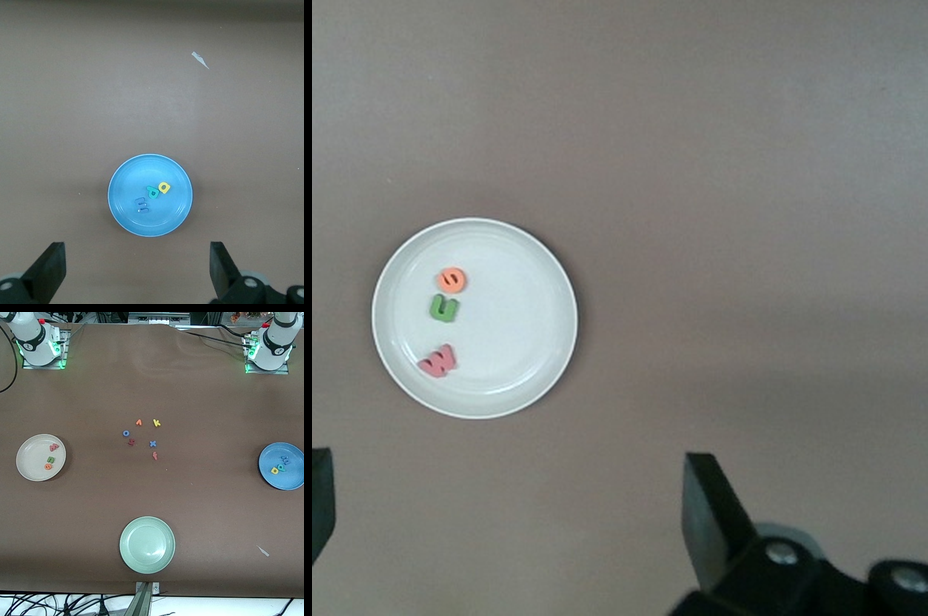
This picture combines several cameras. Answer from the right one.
- if the hand moves 0.9 m straight ahead, does it still fall short of the beige plate at x=519, y=309
- no
